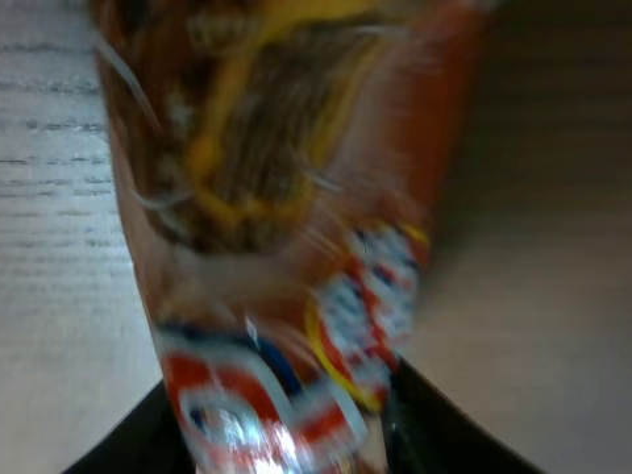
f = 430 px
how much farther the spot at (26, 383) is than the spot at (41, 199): 3.7 centimetres
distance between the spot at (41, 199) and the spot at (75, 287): 2.4 centimetres
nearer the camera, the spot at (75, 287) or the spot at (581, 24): the spot at (581, 24)
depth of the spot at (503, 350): 12.1 centimetres
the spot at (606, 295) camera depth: 11.0 centimetres
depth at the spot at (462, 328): 11.2 centimetres
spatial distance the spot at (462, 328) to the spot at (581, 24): 7.2 centimetres
